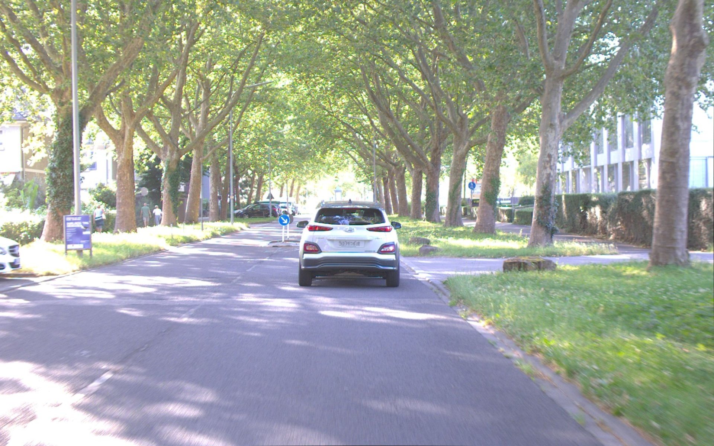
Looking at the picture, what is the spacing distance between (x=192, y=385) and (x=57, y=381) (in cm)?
127

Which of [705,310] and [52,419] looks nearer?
[52,419]

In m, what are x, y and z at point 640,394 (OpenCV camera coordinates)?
(2.10, 1.28, 9.37)

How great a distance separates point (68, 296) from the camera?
20.8 m

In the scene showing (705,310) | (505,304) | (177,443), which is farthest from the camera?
(505,304)

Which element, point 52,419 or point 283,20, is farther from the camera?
point 283,20

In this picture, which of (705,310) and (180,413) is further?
(705,310)

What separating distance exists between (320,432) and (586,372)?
311cm

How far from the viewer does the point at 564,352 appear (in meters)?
11.8

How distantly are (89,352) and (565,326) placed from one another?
5137mm

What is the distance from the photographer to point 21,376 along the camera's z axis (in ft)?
36.8

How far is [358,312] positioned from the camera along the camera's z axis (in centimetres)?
1778

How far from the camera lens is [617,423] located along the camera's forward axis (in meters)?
8.90

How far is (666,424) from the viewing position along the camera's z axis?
8405 millimetres

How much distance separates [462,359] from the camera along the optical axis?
12.6 meters

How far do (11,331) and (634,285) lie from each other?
10.6 m

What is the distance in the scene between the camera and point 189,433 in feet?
27.8

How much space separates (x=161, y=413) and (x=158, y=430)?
2.56 ft

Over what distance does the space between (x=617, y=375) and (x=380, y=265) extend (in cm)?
1149

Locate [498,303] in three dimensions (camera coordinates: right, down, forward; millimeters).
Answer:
(1978, 1161, 17555)

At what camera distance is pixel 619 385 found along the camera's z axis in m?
9.98

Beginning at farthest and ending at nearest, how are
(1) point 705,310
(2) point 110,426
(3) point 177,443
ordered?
(1) point 705,310 → (2) point 110,426 → (3) point 177,443

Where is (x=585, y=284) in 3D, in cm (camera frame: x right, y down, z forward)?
(381, 108, 2104)
